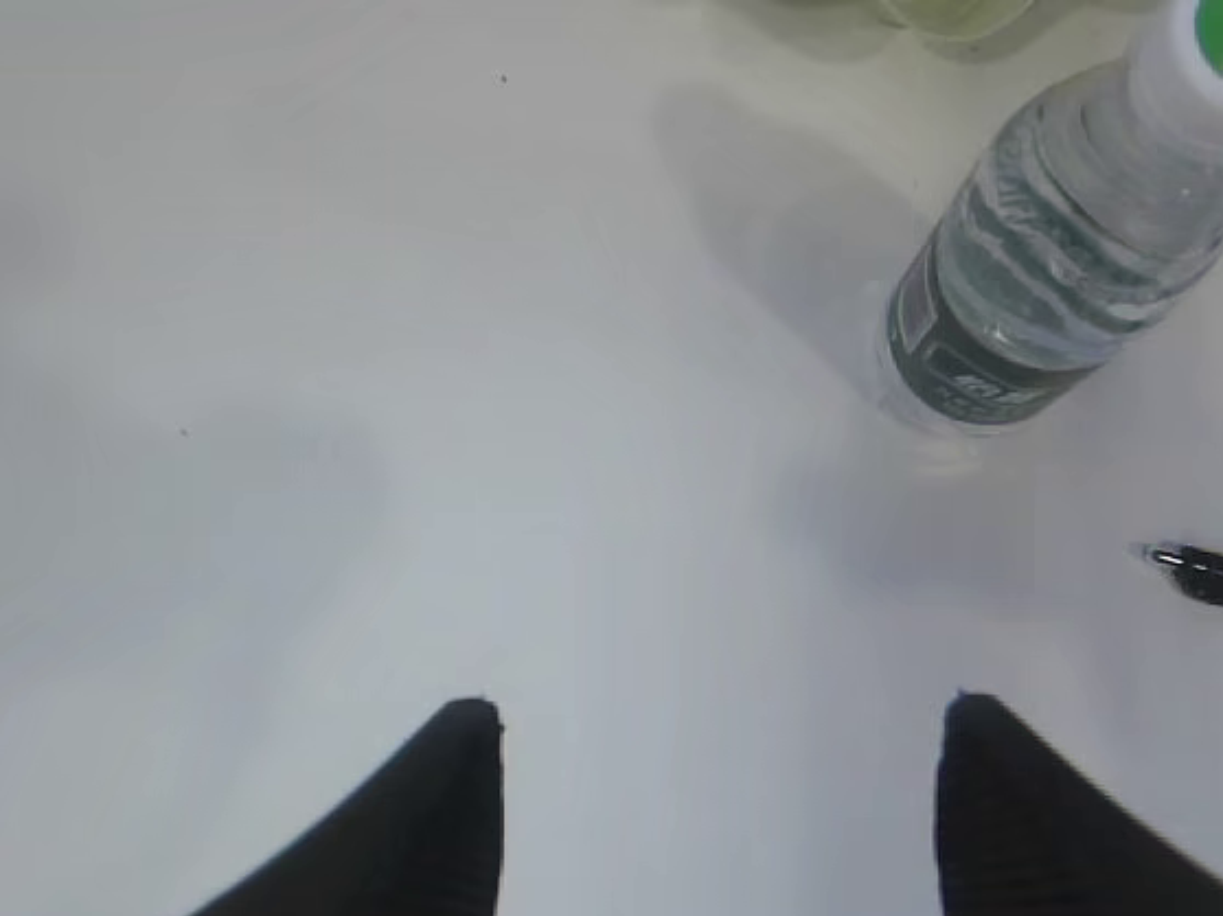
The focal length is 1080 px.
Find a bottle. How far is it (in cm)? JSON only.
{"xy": [1099, 207], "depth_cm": 22.1}
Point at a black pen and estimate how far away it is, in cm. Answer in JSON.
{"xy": [1215, 579], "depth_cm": 34.2}
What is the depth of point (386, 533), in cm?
32.7
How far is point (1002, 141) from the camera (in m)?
0.246
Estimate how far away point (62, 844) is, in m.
0.301
